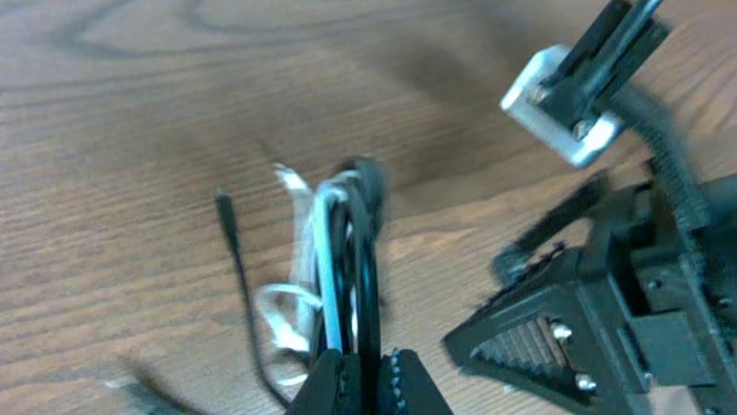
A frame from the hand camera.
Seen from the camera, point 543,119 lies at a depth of 0.171 meters.
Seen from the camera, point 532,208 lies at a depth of 0.388 meters.
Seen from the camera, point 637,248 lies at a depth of 0.150 meters.
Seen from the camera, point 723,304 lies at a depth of 0.149 meters.
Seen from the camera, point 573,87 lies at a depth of 0.163 meters.
